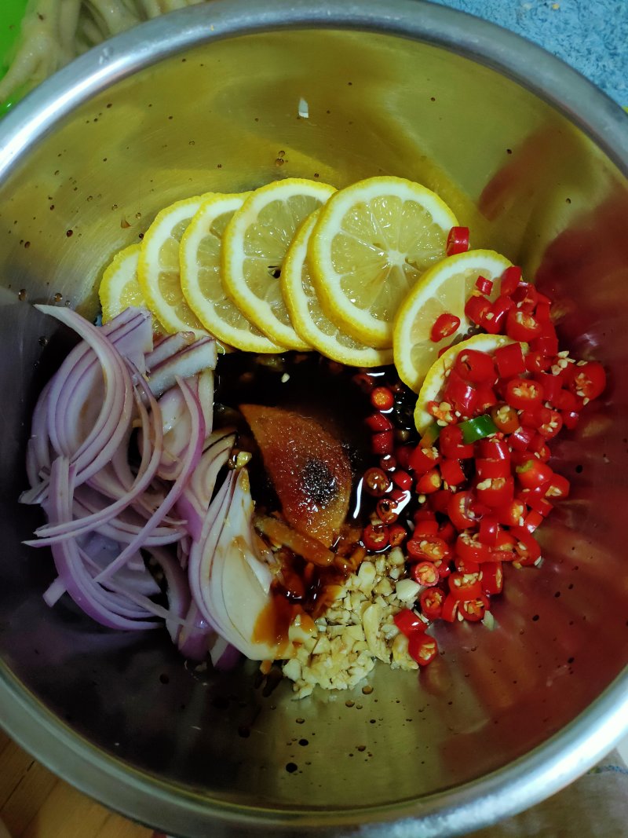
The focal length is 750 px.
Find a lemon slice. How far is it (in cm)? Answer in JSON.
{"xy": [375, 252], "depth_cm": 26.0}
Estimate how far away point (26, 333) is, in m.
0.248
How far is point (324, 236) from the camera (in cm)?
25.2
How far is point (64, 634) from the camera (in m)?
0.230
